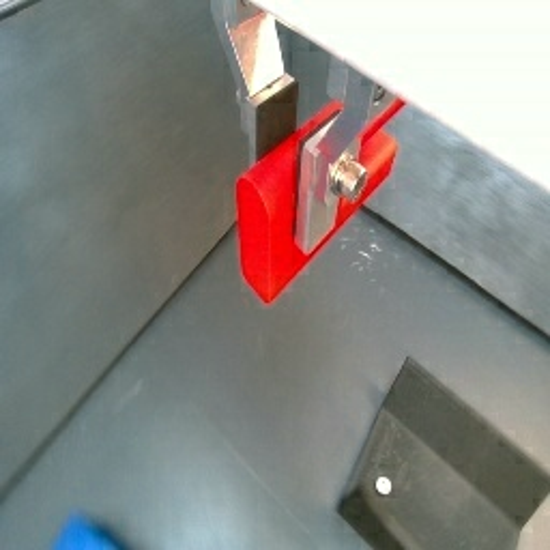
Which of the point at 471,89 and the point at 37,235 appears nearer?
the point at 471,89

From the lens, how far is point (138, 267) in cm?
31.3

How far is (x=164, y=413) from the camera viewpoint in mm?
292

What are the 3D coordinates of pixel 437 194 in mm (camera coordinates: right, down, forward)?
(181, -67, 359)

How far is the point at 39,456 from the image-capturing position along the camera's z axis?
27.3cm

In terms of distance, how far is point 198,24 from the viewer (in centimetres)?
33.9

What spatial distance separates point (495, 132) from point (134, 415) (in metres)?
0.299

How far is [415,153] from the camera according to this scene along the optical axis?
0.365 m

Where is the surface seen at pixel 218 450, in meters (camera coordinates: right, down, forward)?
(-0.042, 0.108, 0.281)

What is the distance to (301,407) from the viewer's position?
0.298 m

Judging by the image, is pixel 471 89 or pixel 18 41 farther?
pixel 18 41

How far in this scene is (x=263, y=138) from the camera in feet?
0.438

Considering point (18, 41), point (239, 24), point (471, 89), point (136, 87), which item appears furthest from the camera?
point (136, 87)

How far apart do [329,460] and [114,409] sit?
0.616ft

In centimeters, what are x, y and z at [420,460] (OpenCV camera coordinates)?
(12.5, 11.4, 27.5)

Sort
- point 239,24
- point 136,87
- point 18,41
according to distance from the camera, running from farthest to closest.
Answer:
point 136,87 → point 18,41 → point 239,24

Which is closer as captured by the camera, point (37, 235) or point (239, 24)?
point (239, 24)

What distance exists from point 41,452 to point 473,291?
0.425 meters

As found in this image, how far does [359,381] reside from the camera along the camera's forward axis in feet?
1.017

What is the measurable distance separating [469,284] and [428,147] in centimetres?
11.9

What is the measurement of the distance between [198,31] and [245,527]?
13.63 inches

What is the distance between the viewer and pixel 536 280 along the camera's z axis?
328mm

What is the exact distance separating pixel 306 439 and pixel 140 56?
29.7cm
